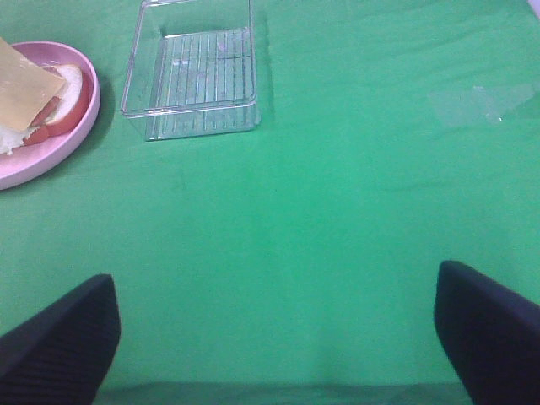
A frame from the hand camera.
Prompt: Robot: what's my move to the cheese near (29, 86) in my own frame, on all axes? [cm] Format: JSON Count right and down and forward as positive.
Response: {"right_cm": -24.7, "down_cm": -1.1, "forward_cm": 36.4}

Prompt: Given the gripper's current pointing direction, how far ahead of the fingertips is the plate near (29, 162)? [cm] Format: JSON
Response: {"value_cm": 31.2}

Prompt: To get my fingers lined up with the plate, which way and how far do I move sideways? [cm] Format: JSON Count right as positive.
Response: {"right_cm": -23.5}

